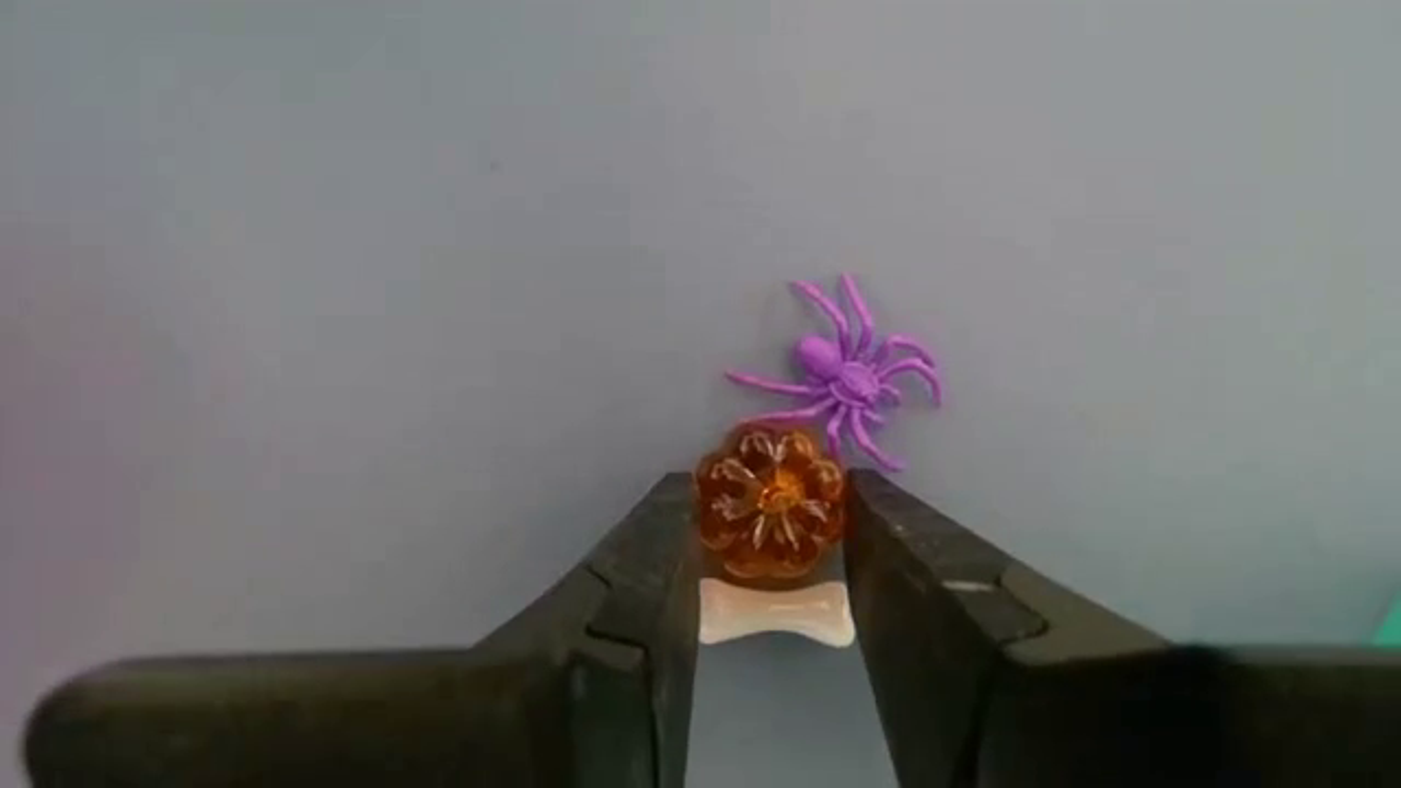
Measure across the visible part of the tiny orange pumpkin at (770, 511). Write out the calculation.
True span ≈ 2.4 cm
Opposite edges: (770, 423), (770, 587)
Span in pixels = 587 - 423 = 164 px
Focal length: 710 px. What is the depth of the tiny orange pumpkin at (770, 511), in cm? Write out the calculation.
Distance = focal length × true span / span in pixels = 710 × 2.4 / 164 = 10.4 cm
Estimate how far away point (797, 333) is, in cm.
11.2
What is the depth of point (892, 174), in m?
0.115
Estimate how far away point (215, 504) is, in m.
0.104
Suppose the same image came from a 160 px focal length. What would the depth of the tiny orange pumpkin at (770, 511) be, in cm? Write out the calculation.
Distance = focal length × true span / span in pixels = 160 × 2.4 / 164 = 2.3 cm
